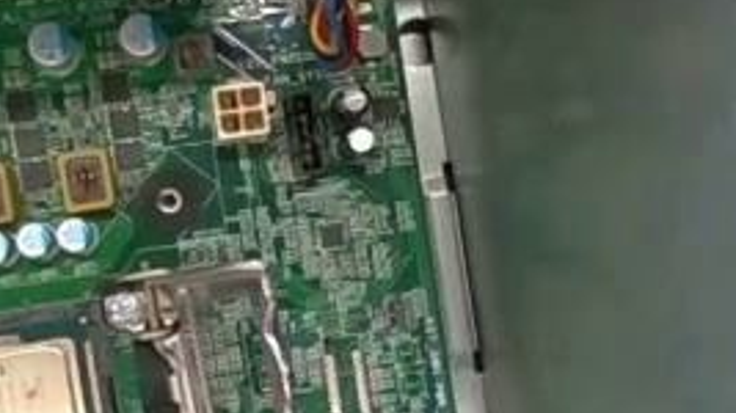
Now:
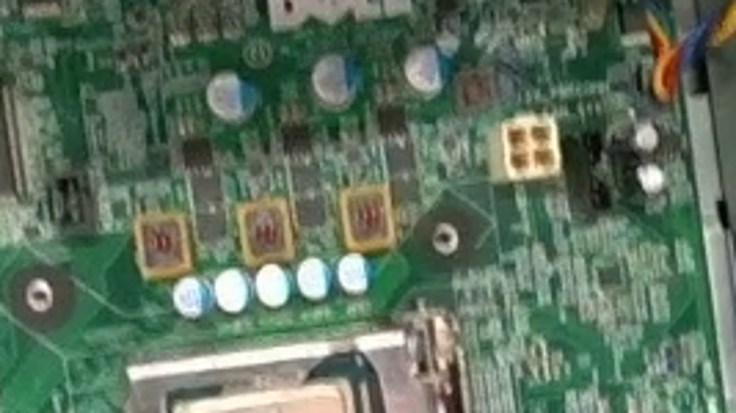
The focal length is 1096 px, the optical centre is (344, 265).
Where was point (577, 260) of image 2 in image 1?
[300, 220]
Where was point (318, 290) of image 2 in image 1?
[37, 251]
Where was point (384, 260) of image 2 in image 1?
[110, 222]
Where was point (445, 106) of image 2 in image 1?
[165, 72]
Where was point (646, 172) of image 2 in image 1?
[355, 133]
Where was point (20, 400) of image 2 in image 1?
out of view
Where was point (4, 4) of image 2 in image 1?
out of view
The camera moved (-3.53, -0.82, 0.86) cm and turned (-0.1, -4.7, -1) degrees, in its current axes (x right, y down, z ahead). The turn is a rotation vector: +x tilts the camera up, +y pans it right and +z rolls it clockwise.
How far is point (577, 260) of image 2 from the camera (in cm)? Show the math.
Same point in image 1: (300, 220)
Lens distortion: small
With the camera's turn undone = (300, 220) rotated by (0.1, 4.7, 1) degrees = (391, 218)
Shift in x = 391 - 577 = -186 px
Pixels from centre = 391 - 344 = 47 px
Depth = (focal length · move right - pixels from centre · move ahead) / shift = (1096 · (-3.53) - 47 · 0.86) / (-186) = (-3868.88 - 40.42) / (-186) = -3909.3 / (-186) = 21.0 cm
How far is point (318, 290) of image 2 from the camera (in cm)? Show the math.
Same point in image 1: (37, 251)
Lens distortion: small
With the camera's turn undone = (37, 251) rotated by (0.1, 4.7, 1) degrees = (132, 245)
Shift in x = 132 - 318 = -186 px
Pixels from centre = 132 - 344 = -212 px
Depth = (focal length · move right - pixels from centre · move ahead) / shift = (1096 · (-3.53) - (-212) · 0.86) / (-186) = (-3868.88 - (-182.32)) / (-186) = -3686.56 / (-186) = 19.8 cm
